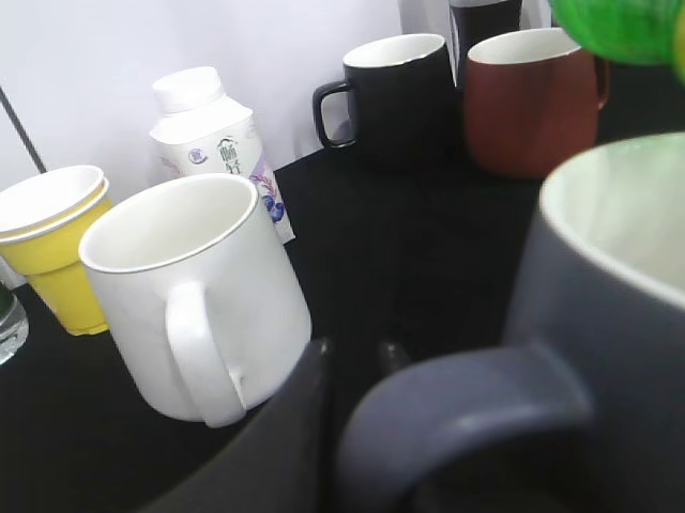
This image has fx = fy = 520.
Question: the black mug near 401,90 how wide
Answer: 110 mm

Question: What does the red-brown mug near 530,96 measure across?
Answer: 98 mm

Question: what depth is the red-brown mug near 530,96 at
Answer: 335 mm

Question: Which is farther out, the white mug near 194,290 or the black mug near 401,90?
Answer: the black mug

